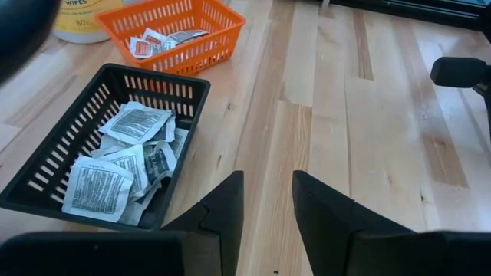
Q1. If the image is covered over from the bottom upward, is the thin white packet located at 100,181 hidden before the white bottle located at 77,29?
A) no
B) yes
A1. B

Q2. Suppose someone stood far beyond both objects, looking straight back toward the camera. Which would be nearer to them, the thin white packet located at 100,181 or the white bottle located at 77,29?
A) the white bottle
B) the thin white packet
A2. A

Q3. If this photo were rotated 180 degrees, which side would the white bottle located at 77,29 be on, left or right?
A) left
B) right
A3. B

